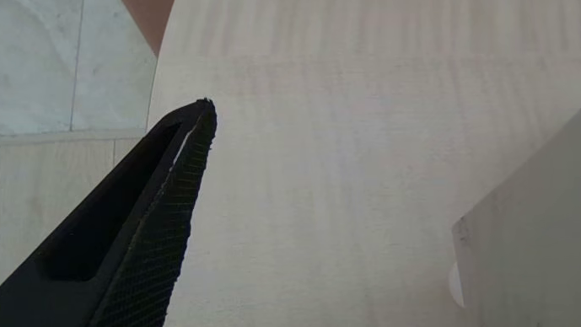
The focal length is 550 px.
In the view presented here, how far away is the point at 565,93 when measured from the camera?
0.746 feet

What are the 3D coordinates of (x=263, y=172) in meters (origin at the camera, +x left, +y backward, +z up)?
(0.010, -0.224, -0.003)

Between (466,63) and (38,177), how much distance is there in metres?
0.974

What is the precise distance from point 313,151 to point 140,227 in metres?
0.138

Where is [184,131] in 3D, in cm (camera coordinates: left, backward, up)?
(2.1, -11.4, 0.6)

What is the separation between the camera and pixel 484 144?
223 millimetres

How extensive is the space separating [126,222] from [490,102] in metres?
0.179

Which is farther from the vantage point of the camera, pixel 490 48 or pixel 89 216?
pixel 490 48

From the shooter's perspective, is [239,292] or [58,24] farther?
[58,24]

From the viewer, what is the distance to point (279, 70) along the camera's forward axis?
23.6 cm

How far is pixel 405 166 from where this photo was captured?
0.222 meters

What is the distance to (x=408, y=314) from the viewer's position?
21.0 cm

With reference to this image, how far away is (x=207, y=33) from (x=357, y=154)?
84 mm

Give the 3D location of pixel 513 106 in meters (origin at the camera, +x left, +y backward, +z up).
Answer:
(-0.096, -0.226, 0.025)

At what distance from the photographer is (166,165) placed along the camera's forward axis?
10.5 centimetres

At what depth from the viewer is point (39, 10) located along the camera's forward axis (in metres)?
1.151

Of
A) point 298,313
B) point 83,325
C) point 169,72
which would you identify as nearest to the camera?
point 83,325

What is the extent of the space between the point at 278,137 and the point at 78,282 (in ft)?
0.491

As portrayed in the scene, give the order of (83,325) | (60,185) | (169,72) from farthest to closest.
(60,185), (169,72), (83,325)

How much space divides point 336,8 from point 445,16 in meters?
0.049

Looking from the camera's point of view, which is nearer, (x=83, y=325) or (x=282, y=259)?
(x=83, y=325)

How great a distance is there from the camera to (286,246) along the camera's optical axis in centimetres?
21.6

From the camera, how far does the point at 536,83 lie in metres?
0.229
